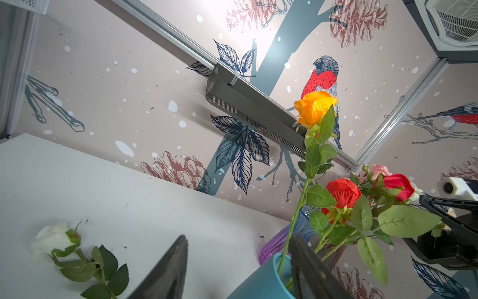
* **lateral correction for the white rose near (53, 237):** left
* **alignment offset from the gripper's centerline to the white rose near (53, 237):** left 30.3 cm, down 16.2 cm
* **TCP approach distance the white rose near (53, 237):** 12.7 cm
